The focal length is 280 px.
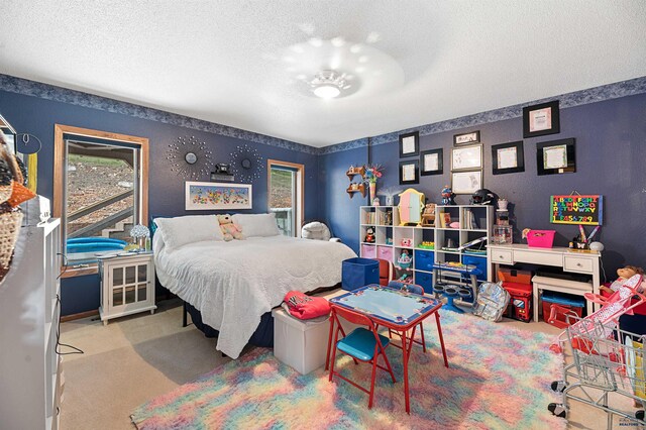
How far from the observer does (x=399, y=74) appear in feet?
8.94

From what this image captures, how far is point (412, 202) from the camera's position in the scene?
4.38 m

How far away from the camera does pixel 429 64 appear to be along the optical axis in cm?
254

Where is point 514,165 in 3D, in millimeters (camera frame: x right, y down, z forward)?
(2470, -645, 3621)

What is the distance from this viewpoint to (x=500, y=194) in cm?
374

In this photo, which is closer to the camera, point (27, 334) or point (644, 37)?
point (27, 334)

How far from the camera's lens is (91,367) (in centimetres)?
220

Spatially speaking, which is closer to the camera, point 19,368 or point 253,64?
point 19,368

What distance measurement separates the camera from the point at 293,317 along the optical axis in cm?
216

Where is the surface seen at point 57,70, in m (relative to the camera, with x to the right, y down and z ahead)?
(-2.51, -1.37, 2.65)

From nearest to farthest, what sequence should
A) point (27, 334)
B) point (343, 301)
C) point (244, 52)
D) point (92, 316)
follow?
point (27, 334) < point (343, 301) < point (244, 52) < point (92, 316)

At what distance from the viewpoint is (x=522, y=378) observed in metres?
2.06

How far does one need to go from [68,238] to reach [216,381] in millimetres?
2691

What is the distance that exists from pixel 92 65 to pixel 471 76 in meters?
3.58

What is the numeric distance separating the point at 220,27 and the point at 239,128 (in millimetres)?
2643

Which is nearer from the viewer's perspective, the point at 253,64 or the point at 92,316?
the point at 253,64

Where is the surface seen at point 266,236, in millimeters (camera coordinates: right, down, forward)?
(-819, 317, 4098)

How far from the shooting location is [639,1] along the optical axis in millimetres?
1783

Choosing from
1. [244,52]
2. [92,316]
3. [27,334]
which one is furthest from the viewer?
[92,316]

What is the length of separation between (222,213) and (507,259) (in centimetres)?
395

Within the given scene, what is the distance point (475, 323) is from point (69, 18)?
441 centimetres

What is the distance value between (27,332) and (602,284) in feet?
14.6

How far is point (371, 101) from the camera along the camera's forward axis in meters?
3.42
